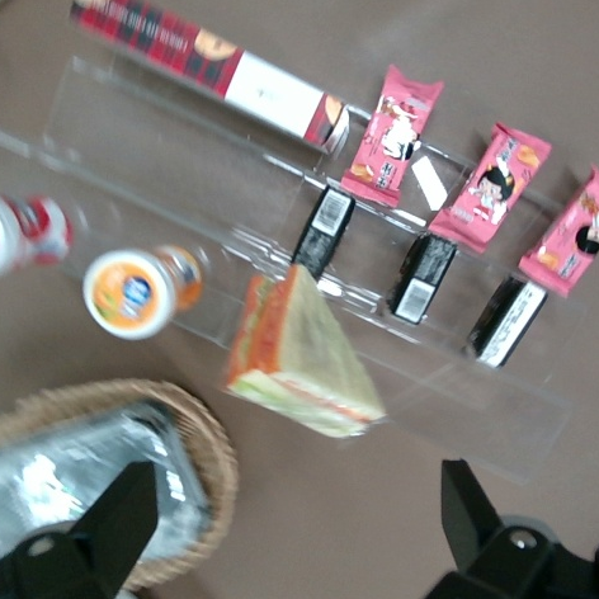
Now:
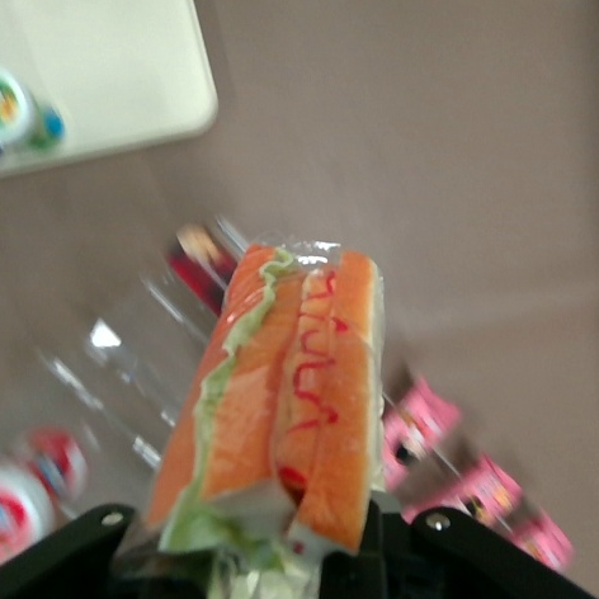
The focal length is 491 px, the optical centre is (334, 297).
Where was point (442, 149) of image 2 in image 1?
out of view
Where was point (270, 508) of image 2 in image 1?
moved
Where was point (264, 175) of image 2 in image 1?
out of view
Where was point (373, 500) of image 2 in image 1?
on the gripper
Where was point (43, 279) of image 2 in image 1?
[18, 137]
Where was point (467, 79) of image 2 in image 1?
out of view
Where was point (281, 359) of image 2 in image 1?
moved
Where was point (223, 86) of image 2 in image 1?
out of view
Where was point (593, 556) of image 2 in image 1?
out of view
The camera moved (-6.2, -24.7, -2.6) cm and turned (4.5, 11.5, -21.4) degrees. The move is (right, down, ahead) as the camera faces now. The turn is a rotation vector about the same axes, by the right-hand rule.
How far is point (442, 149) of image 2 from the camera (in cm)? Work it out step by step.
Match in image 1: out of view, so can't triangulate
Depth ≈ 53.3 cm
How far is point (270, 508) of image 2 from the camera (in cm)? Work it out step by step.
Match in image 1: it moved, so can't triangulate
Depth ≈ 8.4 cm
